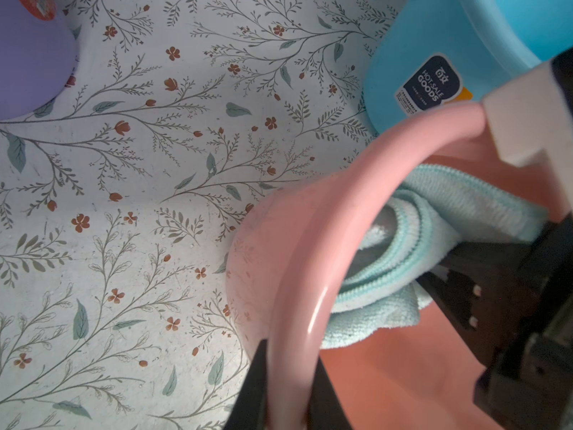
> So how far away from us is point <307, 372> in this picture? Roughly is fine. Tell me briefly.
Close to 6 cm.
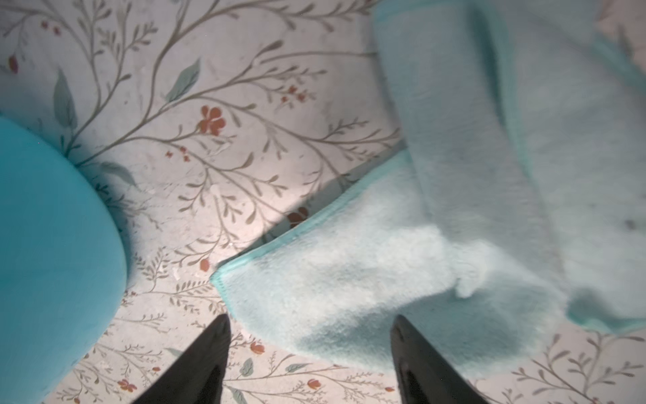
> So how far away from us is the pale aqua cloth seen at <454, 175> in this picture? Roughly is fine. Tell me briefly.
Close to 11 cm.
